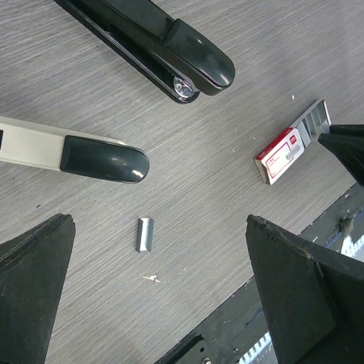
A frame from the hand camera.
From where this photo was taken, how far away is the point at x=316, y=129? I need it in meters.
I'd estimate 0.414 meters.
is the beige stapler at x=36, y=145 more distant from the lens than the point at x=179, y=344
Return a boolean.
false
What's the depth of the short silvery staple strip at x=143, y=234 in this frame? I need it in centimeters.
I'd estimate 29.6 centimeters.
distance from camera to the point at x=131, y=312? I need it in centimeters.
It's 31.1 centimeters away.
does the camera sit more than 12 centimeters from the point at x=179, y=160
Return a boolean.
true
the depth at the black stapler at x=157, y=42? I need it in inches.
That's 8.5 inches.
